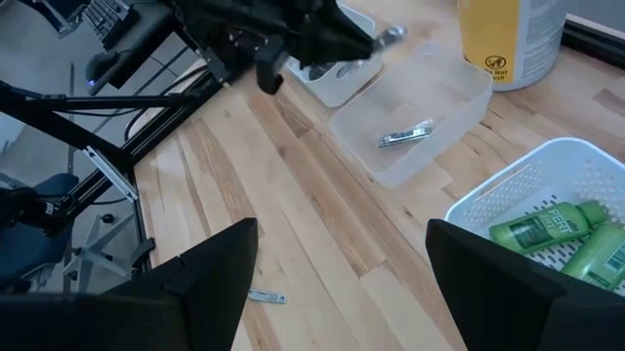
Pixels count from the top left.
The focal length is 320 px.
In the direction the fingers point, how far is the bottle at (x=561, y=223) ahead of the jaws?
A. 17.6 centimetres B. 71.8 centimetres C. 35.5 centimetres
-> A
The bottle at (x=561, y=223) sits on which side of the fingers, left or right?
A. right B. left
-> A
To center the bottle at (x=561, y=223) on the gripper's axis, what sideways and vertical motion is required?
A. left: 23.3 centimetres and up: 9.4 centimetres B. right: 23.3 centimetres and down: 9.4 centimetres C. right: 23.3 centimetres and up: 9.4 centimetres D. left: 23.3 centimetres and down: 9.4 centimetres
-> B
